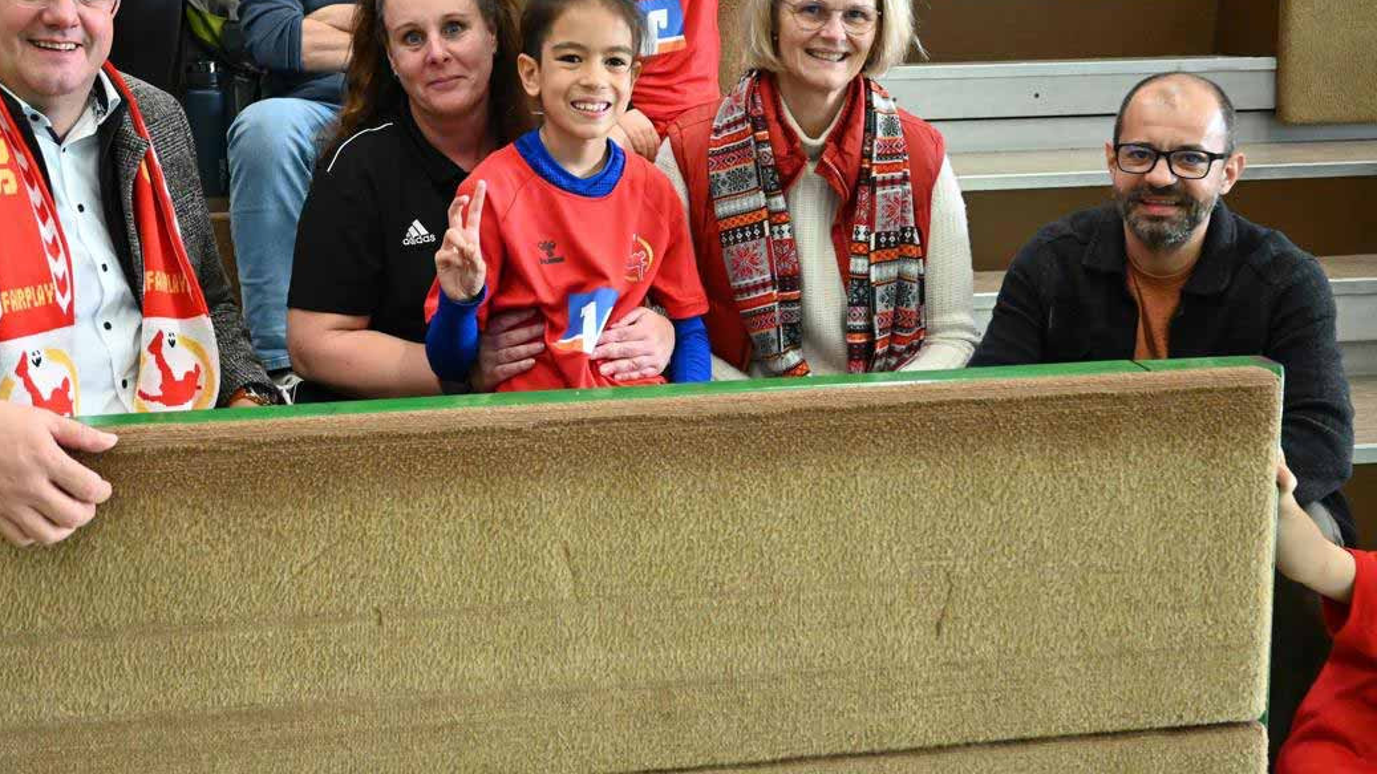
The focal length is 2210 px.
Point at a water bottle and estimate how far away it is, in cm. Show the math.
Position in the image: (207, 124)
Edge pixels: (199, 60), (214, 197)
Span in pixels = sqrt((214 - 199)^2 + (197 - 60)^2) = 138 px
Actual span: about 19.5 cm
Distance = focal length * actual span / span in pixels = 2210 * 19.5 / 138 = 312.3 cm
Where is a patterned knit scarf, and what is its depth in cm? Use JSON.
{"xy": [47, 264], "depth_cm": 211.9}
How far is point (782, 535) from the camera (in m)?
1.669
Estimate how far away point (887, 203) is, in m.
2.400
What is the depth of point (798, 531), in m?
1.669
